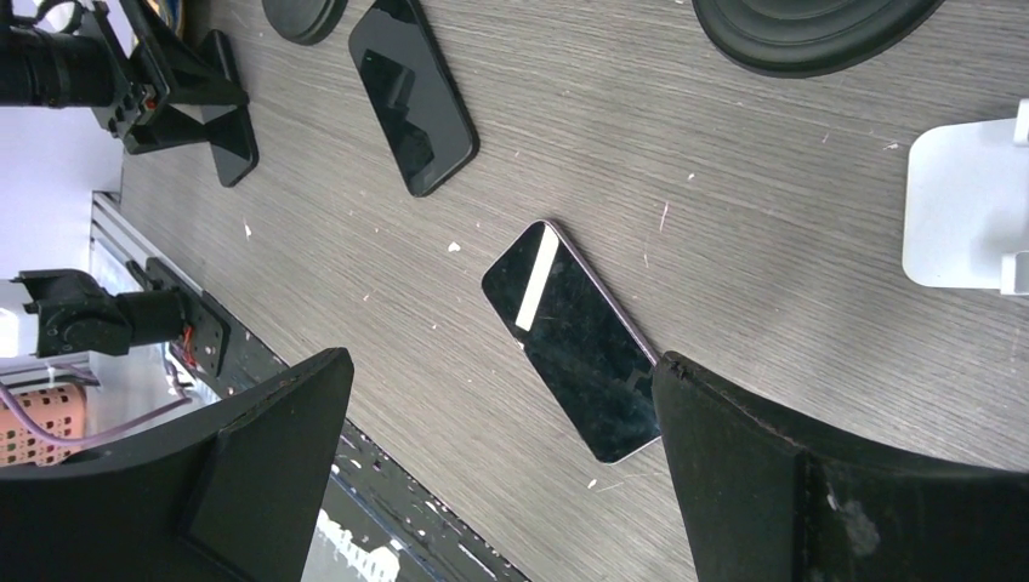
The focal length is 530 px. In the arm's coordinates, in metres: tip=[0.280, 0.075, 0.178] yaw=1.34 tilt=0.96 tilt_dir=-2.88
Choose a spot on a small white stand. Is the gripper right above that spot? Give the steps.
Small white stand: at (966, 212)
Going straight down, the gripper lands at: (674, 313)
Gap right in the image: about 0.120 m
Gap up in the image: about 0.049 m
Image right, in the arm's axes = (cos(yaw), sin(yaw)) = (cos(1.34), sin(1.34)) = (0.229, 0.973)
Image up, in the arm's axes = (-sin(yaw), cos(yaw)) = (-0.973, 0.229)
Move = gap right * image right + gap up * image up = 0.120 * (0.229, 0.973) + 0.049 * (-0.973, 0.229) = (-0.020, 0.128) m
Target = tip + move = (0.280, 0.075) + (-0.020, 0.128) = (0.260, 0.203) m
Distance to move = sqrt((-0.020)^2 + 0.128^2) = 0.130 m
Lined up (within 0.02 m)? 0.130 >= 0.02, so no
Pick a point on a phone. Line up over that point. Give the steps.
Phone: at (591, 357)
Going straight down, the gripper lands at: (674, 313)
Gap right in the image: about -0.049 m
Gap up in the image: about -0.028 m
Image right, in the arm's axes = (cos(yaw), sin(yaw)) = (cos(1.34), sin(1.34)) = (0.229, 0.973)
Image up, in the arm's axes = (-sin(yaw), cos(yaw)) = (-0.973, 0.229)
Move = gap right * image right + gap up * image up = -0.049 * (0.229, 0.973) + (-0.028) * (-0.973, 0.229) = (0.016, -0.054) m
Target = tip + move = (0.280, 0.075) + (0.016, -0.054) = (0.296, 0.021) m
Distance to move = sqrt(0.016^2 + (-0.054)^2) = 0.056 m
Lined up before the move (within 0.02 m)? 0.056 >= 0.02, so no
